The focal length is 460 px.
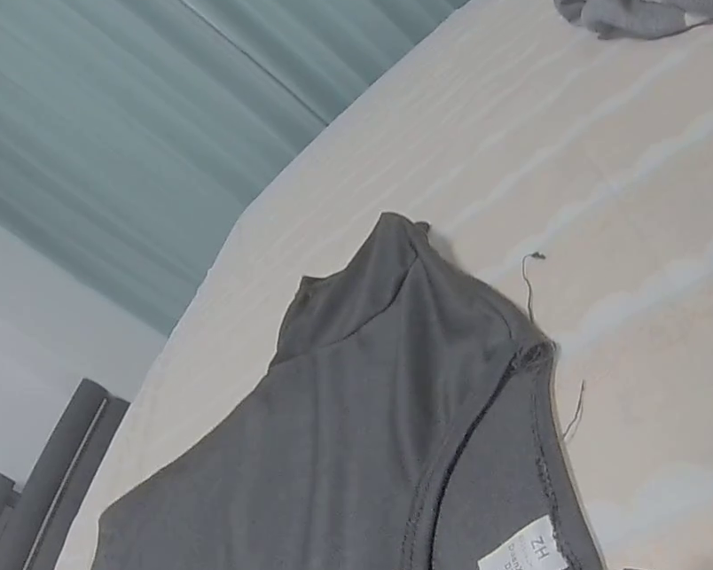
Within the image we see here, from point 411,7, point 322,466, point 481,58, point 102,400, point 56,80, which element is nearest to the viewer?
point 322,466

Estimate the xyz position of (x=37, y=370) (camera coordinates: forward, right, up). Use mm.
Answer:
(2088, -1658, -387)

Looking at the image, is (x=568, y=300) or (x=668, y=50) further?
(x=668, y=50)

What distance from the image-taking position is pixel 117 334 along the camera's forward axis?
8.156 ft

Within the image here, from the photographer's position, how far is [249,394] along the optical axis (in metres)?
0.414

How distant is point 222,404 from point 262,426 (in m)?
0.156

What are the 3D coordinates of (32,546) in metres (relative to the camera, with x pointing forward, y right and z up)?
(1.620, -1.501, -1.115)

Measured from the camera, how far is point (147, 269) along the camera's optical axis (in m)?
2.337

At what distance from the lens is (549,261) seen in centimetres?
21.9

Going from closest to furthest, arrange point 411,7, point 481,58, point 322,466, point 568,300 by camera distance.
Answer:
1. point 568,300
2. point 322,466
3. point 481,58
4. point 411,7

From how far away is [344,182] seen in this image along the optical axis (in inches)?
27.21

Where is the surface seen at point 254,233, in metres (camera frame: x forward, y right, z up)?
(1.090, -0.243, 0.124)

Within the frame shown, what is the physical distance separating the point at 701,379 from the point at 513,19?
0.643 metres

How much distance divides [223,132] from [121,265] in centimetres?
104.7

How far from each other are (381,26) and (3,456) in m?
2.440

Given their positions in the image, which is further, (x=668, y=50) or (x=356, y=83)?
(x=356, y=83)

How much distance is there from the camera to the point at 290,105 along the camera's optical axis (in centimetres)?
165.8

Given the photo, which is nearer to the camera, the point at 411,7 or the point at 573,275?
the point at 573,275

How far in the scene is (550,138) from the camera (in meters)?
0.297

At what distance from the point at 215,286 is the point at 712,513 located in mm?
1060

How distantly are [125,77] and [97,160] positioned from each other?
438mm

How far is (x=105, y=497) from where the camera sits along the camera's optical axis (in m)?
0.687

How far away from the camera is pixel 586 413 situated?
0.492 feet
